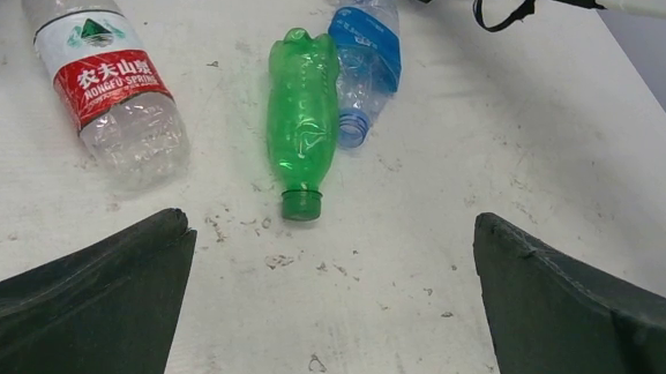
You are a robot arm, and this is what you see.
Operator: If a detector's box for the red-labelled bottle at (117,97) landed squarely on the green bottle at (304,65), is the box displaced to the right or left of where it belongs?
(a) right (b) left
Robot: a
Operator: If a spotlight sweeping sideways lit the red-labelled bottle at (117,97) first and then the green bottle at (304,65), which way was it moving, right or left?
(a) right (b) left
Robot: a
